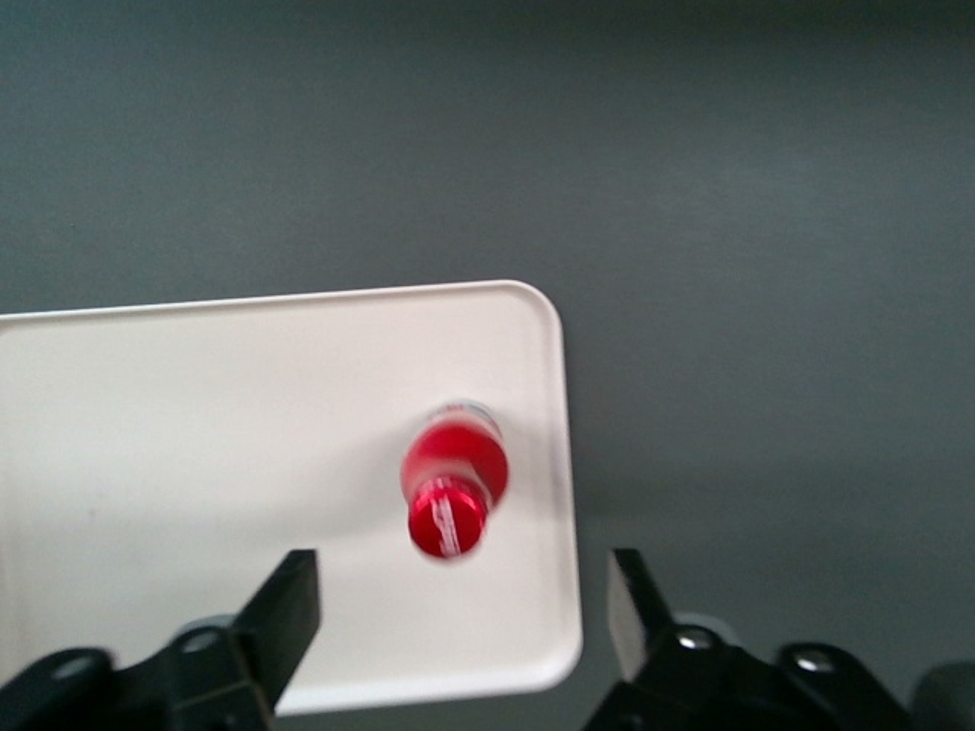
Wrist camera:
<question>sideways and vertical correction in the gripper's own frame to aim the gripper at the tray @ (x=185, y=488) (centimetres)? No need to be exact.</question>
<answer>You'd move 19 cm left and 5 cm down.</answer>
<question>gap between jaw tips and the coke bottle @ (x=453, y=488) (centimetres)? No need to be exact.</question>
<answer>About 8 cm from the coke bottle @ (x=453, y=488).</answer>
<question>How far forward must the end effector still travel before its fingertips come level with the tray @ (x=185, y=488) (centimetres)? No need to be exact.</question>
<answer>About 21 cm, forward only.</answer>
